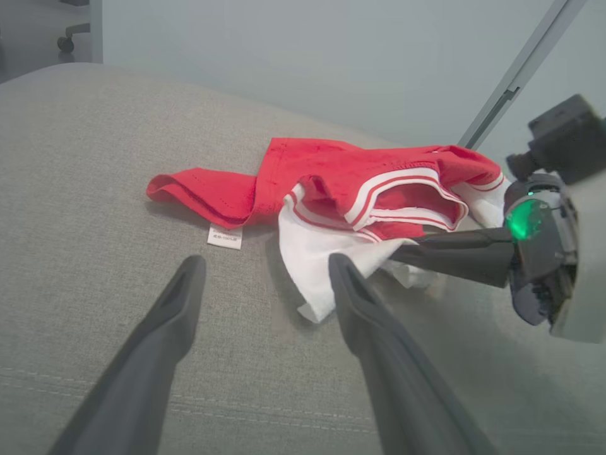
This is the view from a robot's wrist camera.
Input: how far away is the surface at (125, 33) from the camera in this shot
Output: Approximately 68.8 cm.
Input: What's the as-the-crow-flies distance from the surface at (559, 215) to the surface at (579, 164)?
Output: Approximately 2.9 cm.
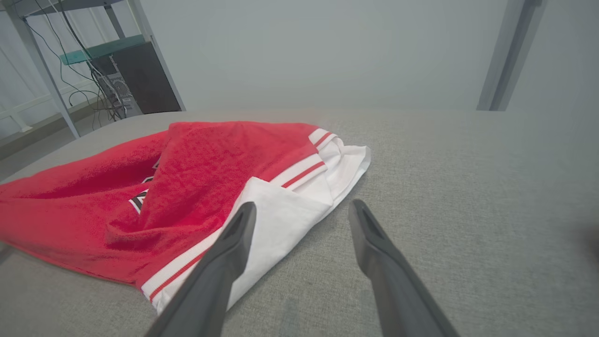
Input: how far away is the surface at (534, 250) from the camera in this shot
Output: Approximately 14.4 cm.
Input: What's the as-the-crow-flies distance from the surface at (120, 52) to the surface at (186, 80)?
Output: Approximately 73.6 cm.
